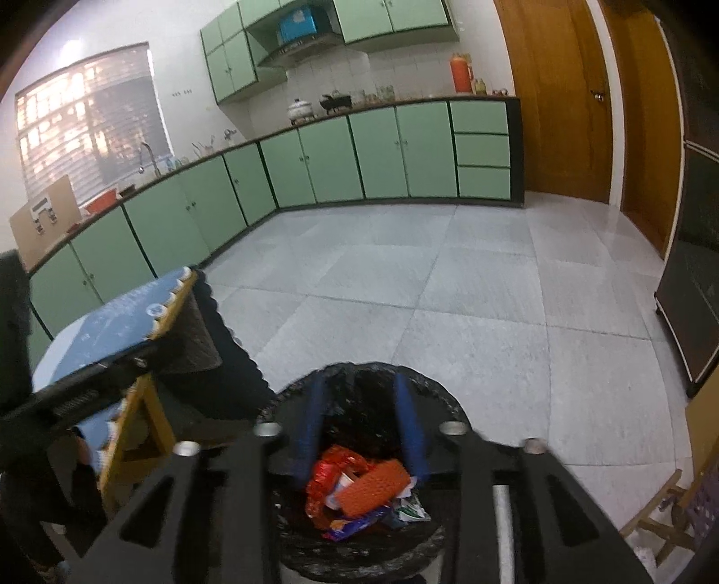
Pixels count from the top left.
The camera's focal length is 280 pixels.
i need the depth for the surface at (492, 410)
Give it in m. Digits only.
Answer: 0.629
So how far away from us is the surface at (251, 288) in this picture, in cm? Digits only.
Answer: 141.9
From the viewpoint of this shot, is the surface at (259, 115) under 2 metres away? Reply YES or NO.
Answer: NO
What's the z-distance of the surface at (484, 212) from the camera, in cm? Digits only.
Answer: 161.8
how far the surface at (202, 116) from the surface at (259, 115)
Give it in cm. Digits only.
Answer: 68.6
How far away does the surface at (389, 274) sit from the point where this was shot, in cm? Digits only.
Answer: 123.6
